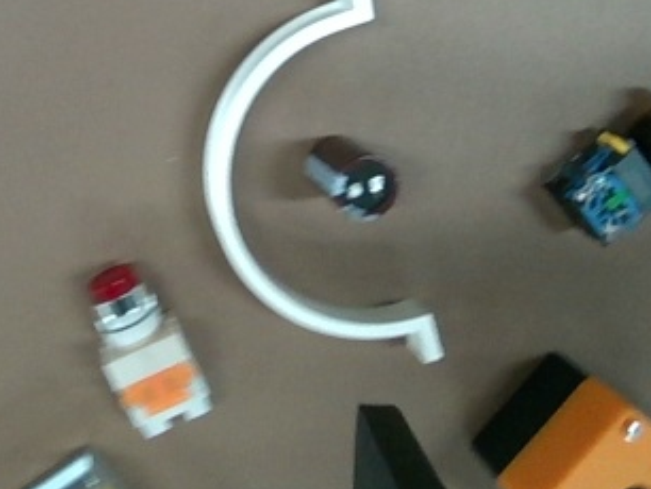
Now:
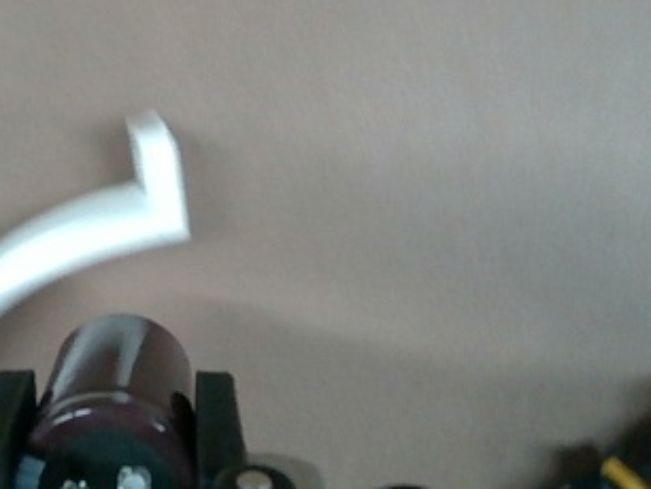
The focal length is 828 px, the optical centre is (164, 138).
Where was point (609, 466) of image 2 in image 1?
[603, 136]
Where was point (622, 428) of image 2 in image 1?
[609, 116]
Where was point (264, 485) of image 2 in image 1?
on the gripper
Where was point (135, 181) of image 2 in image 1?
out of view
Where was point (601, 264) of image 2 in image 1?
[595, 25]
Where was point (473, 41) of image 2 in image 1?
out of view
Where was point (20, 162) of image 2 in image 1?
out of view
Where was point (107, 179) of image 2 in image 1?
out of view
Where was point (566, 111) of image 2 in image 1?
out of view
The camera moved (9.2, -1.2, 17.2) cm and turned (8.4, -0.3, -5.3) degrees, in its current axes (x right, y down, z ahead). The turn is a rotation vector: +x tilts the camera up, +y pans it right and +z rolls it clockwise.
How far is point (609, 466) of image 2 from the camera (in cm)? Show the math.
Match in image 1: (603, 136)
Lens distortion: small
With the camera's turn undone = (603, 136) rotated by (-8.4, 0.3, 5.3) degrees = (607, 300)
Shift in y = 300 − 466 = -166 px
Pixels from centre = 300 − 138 = 162 px
Depth = (focal length × move down − pixels from centre × move ahead) / shift = (828 × (-1.2) − 162 × 17.2) / (-166) = (-993.6 − 2786.4) / (-166) = -3780 / (-166) = 22.8 cm
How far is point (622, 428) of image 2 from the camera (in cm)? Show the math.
Match in image 1: (609, 116)
Lens distortion: small
With the camera's turn undone = (609, 116) rotated by (-8.4, 0.3, 5.3) degrees = (614, 280)
Shift in y = 280 − 428 = -148 px
Pixels from centre = 280 − 138 = 142 px
Depth = (focal length × move down − pixels from centre × move ahead) / shift = (828 × (-1.2) − 142 × 17.2) / (-148) = (-993.6 − 2442.4) / (-148) = -3436 / (-148) = 23.2 cm
